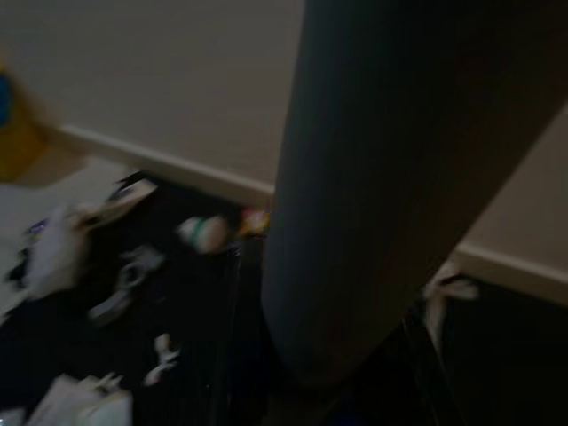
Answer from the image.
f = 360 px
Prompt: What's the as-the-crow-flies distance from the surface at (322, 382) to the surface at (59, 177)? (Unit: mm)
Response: Roughly 1002 mm.

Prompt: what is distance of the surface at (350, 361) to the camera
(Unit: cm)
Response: 6.6 cm.

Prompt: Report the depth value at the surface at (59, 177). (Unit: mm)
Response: About 883 mm.

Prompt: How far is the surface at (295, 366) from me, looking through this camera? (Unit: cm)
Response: The surface at (295, 366) sits about 6.6 cm away.

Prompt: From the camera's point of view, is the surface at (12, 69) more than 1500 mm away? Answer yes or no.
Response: No

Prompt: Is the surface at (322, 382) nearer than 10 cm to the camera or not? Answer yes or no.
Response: Yes

